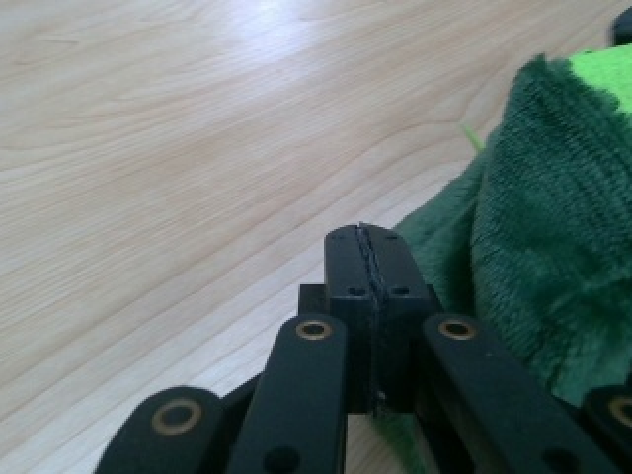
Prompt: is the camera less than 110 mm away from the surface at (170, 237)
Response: No

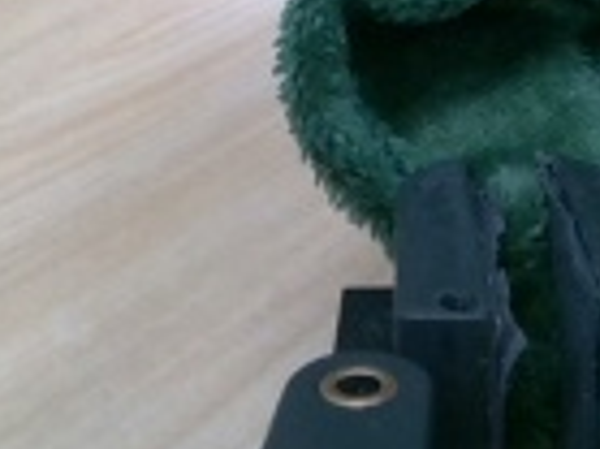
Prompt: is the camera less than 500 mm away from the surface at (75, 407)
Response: Yes

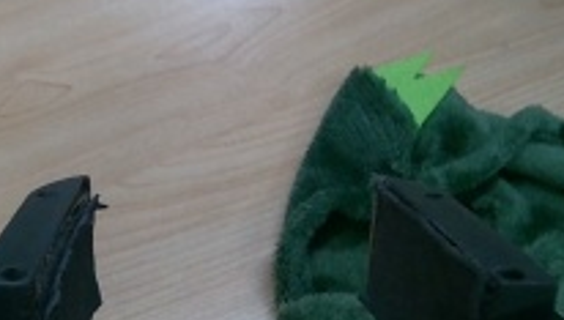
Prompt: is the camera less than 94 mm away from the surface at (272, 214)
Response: No

